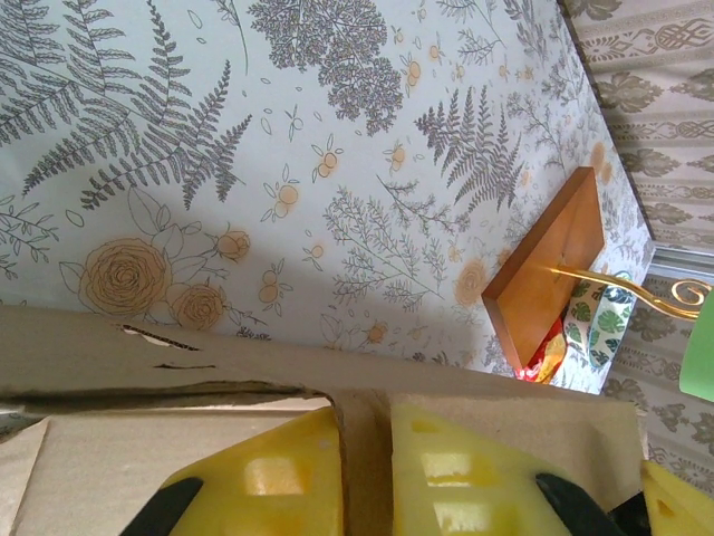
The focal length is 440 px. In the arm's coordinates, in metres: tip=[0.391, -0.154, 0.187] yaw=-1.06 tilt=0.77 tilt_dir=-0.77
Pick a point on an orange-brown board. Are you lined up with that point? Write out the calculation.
Orange-brown board: at (527, 296)
Spot straight below the gripper: (136, 278)
Offset right in the image ≈ 0.358 m
Offset up in the image ≈ -0.086 m
Image right, in the arm's axes = (cos(yaw), sin(yaw)) = (cos(-1.06), sin(-1.06)) = (0.489, -0.872)
Image up, in the arm's axes = (-sin(yaw), cos(yaw)) = (0.872, 0.489)
Move = offset right × image right + offset up × image up = 0.358 × (0.489, -0.872) + (-0.086) × (0.872, 0.489) = (0.100, -0.354) m
Goal = tip + move = (0.391, -0.154) + (0.100, -0.354) = (0.491, -0.508) m
Length of the move = √(0.100² + (-0.354)²) = 0.368 m
Lined up (within 0.02 m)? 0.368 ≥ 0.02, so no
